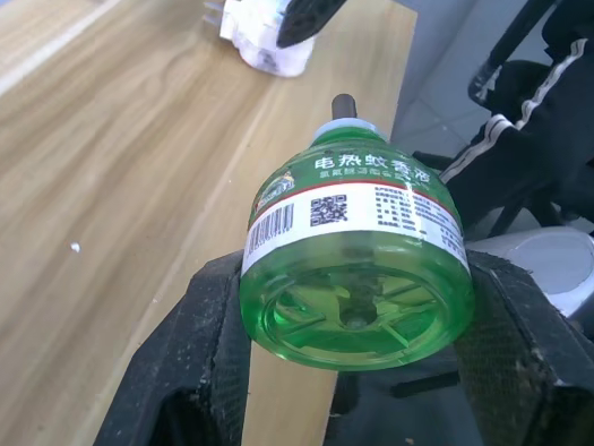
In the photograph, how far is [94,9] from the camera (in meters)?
0.348

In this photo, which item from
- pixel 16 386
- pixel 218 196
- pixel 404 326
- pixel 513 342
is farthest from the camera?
pixel 218 196

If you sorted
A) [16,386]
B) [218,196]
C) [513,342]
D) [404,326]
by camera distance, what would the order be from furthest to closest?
[218,196] → [16,386] → [404,326] → [513,342]

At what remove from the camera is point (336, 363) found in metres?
0.091

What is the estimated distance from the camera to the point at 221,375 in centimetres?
6.5

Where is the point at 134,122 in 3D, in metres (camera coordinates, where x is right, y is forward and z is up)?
(-0.104, 0.289, 0.064)

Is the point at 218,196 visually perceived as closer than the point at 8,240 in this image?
No

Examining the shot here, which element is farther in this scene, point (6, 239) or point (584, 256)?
point (584, 256)

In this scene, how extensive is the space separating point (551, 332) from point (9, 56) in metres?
0.344

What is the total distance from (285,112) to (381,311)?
275 millimetres

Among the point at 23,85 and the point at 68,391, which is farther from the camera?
the point at 23,85

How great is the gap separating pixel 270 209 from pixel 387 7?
0.495 meters

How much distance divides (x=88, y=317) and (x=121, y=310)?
14 millimetres

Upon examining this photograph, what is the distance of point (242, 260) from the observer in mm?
83

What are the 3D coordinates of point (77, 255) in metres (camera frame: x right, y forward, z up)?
(-0.109, 0.224, -0.016)

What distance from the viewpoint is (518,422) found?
63 mm

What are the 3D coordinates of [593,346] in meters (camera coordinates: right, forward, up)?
(0.041, 0.060, -0.017)

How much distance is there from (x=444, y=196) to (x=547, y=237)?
1.027ft

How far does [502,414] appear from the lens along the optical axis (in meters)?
0.067

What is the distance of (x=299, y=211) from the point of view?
0.243ft

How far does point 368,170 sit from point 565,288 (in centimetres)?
29.3

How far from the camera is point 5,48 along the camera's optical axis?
0.297 m

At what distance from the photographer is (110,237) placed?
0.771 feet
